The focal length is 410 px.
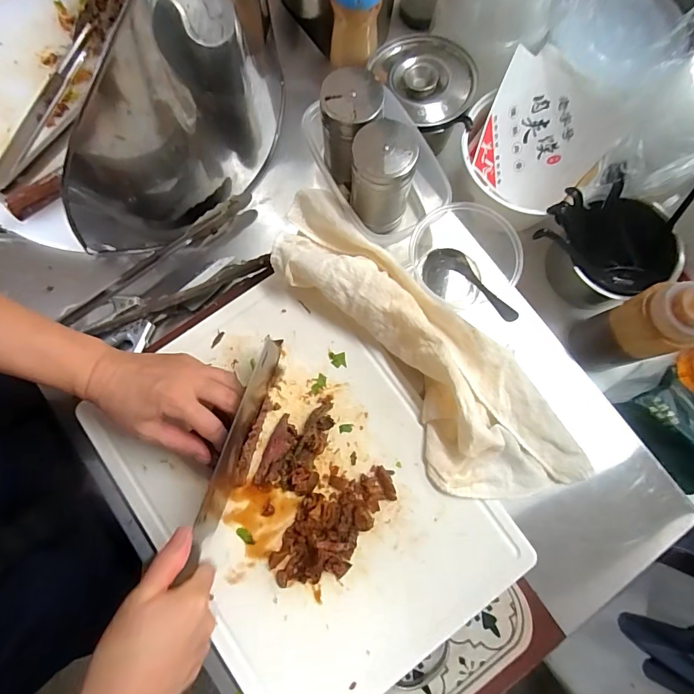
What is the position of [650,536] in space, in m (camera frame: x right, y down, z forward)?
(0.319, 0.200, 0.433)

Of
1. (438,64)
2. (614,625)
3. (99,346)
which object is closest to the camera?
(99,346)

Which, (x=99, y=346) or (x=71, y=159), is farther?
(x=71, y=159)

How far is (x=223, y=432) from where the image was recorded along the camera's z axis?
36.5 cm

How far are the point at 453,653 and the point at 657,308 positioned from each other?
0.388 metres

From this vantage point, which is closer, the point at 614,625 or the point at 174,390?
the point at 174,390

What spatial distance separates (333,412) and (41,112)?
19.22 inches

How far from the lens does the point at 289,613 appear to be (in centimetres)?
39.6

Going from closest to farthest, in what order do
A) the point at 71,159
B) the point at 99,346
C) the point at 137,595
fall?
the point at 137,595, the point at 99,346, the point at 71,159

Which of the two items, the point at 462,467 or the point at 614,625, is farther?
the point at 614,625

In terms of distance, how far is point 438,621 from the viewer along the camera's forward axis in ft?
1.303

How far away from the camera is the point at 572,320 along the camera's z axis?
0.536 meters

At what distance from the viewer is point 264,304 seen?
1.470 feet

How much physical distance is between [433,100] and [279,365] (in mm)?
377

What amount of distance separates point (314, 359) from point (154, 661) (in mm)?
275

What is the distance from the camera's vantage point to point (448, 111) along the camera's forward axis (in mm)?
497

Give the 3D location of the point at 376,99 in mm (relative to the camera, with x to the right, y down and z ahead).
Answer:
(28, -238, 397)

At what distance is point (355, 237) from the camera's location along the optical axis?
1.422ft

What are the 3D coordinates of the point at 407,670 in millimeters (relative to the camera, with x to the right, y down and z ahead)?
(57, 306, 389)

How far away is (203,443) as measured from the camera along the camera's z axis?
1.251ft

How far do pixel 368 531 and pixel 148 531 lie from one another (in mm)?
223

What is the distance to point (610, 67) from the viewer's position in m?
0.481

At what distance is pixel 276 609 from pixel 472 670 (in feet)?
0.661
